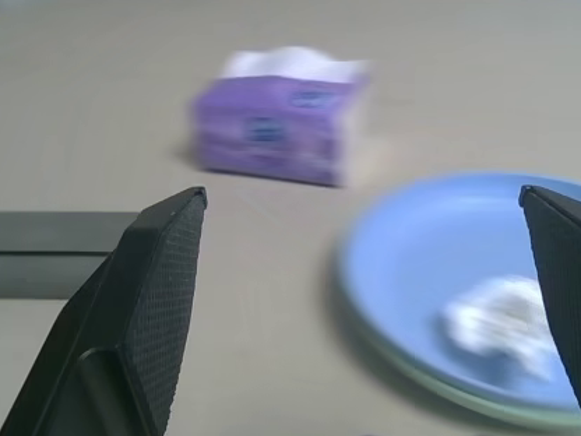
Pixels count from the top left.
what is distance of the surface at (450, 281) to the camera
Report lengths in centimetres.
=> 33.4 centimetres
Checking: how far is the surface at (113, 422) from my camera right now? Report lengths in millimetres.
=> 90 millimetres
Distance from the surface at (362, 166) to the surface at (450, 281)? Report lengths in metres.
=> 0.162 metres
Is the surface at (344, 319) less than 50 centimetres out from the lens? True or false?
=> True
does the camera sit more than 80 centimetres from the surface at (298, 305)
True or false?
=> False
